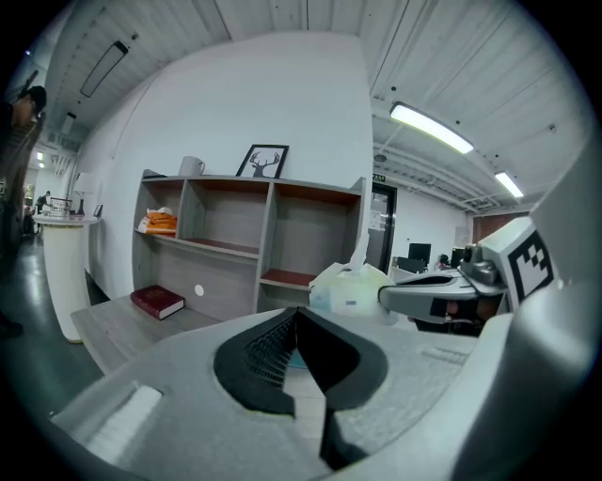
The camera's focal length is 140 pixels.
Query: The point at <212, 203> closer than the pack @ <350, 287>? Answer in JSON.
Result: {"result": false}
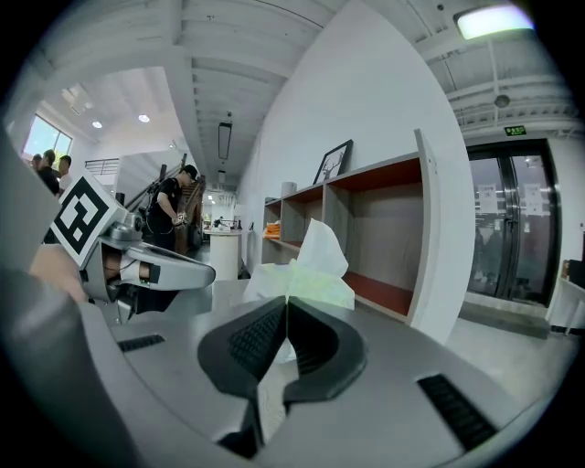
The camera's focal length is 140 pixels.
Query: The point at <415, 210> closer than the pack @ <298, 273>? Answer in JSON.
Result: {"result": false}
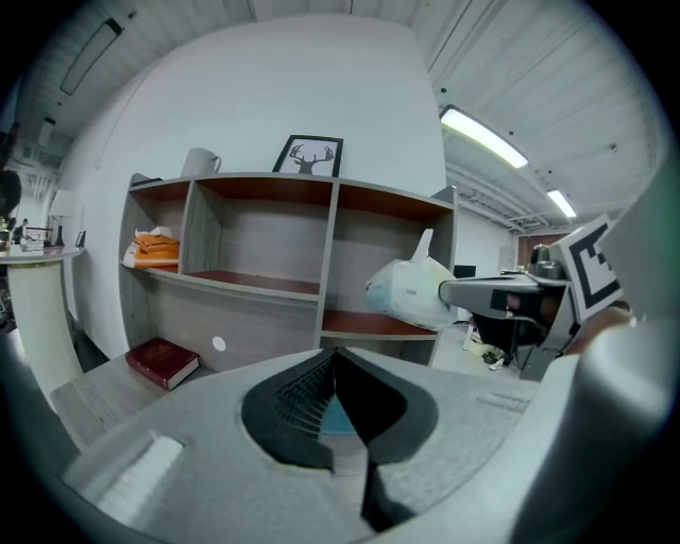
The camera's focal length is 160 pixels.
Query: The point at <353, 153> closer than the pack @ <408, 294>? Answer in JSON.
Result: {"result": false}
